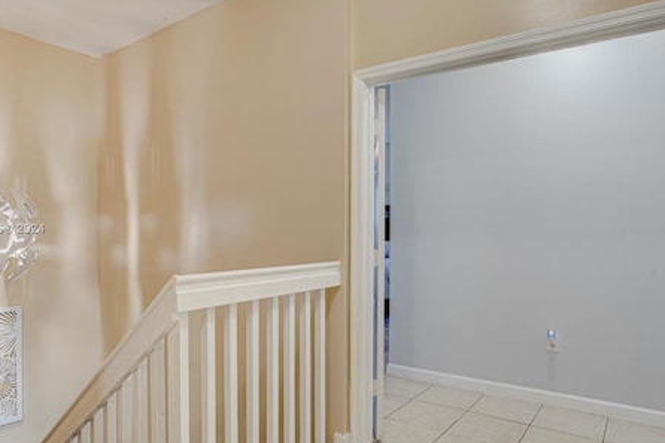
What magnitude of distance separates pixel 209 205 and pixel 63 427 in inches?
60.1

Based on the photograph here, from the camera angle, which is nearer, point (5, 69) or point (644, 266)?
point (644, 266)

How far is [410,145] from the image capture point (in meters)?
3.51

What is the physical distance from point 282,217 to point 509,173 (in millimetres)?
1603

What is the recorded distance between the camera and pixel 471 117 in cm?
324

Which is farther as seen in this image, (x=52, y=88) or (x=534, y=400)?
(x=52, y=88)

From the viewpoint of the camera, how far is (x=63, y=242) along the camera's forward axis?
3.76m

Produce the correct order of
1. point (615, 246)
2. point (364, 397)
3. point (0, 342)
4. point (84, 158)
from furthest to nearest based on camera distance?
point (84, 158)
point (0, 342)
point (615, 246)
point (364, 397)

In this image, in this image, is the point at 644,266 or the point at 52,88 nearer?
the point at 644,266

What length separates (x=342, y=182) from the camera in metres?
2.36

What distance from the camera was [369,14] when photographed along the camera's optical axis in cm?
236

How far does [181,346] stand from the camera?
157 centimetres

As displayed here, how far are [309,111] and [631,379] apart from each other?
2.48 m

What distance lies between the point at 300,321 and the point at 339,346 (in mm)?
280

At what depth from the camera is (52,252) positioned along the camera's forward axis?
12.1 ft

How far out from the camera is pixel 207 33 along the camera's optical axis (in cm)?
312

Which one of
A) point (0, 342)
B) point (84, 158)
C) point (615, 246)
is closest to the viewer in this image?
point (615, 246)

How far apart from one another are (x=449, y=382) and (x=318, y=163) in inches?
77.9

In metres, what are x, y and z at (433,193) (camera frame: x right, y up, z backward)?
(0.76, 0.21, -3.39)

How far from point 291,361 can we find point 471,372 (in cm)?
168

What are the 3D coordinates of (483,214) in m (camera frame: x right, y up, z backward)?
(1.07, 0.05, -3.17)

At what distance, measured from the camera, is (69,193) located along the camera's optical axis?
3800 mm

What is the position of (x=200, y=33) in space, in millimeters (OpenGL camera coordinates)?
(-932, 1323, -3175)
